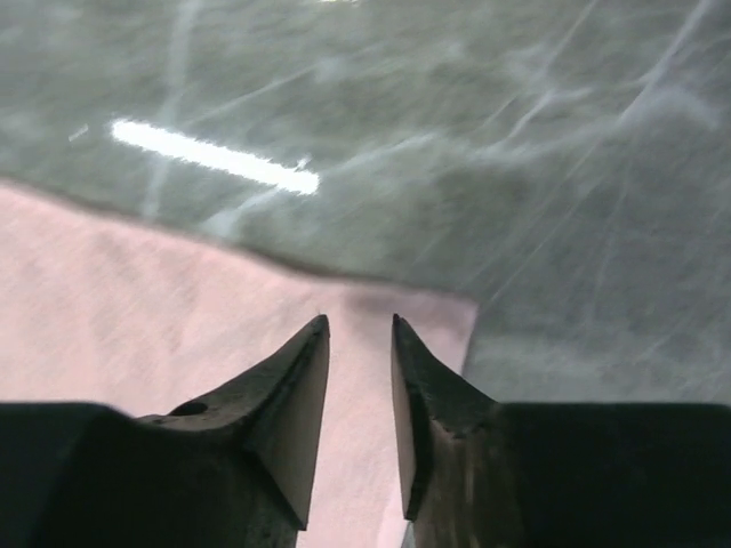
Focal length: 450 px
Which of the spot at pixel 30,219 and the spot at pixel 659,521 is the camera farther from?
The spot at pixel 30,219 is deeper.
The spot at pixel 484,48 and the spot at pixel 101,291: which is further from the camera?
The more distant is the spot at pixel 101,291.
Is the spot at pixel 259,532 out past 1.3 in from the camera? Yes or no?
yes
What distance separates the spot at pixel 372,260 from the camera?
Close to 6.1 in.
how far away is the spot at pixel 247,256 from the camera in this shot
The depth is 6.4 in.
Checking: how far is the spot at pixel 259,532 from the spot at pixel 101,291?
approx 6.0 in
